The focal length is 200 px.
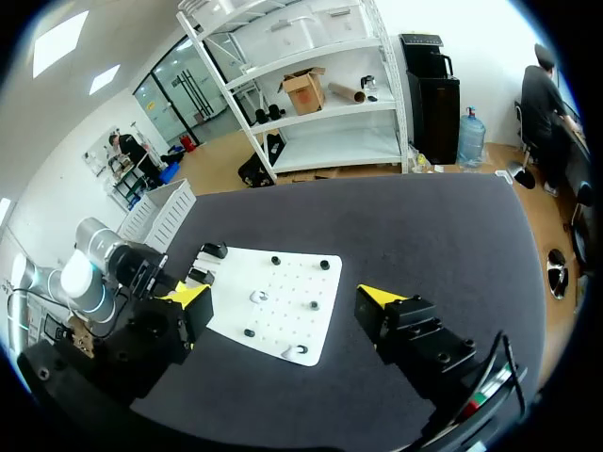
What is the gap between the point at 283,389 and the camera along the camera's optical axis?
7.29 inches

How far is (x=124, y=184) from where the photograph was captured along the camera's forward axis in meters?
2.836

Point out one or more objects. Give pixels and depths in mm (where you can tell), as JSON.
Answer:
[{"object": "grey slatted box", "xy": [155, 212]}, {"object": "board", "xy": [284, 301], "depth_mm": 267}]

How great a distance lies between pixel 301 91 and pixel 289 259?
1152mm

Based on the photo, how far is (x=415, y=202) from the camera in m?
0.292

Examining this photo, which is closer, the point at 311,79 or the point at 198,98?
the point at 311,79

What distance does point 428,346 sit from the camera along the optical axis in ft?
0.150

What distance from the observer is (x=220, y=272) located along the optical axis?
13.66 inches

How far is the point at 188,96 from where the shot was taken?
3.060m

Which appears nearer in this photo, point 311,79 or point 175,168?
point 311,79

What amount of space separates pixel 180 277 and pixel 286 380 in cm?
31.9

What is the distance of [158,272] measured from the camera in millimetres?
310

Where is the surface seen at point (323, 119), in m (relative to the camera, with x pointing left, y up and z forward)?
(-0.322, 0.955, 1.702)

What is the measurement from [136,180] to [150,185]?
0.368 metres

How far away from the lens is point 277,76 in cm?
138.1

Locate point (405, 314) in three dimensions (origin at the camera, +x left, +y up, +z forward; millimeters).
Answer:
(-45, -36, 61)

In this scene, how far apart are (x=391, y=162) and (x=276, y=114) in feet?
3.217
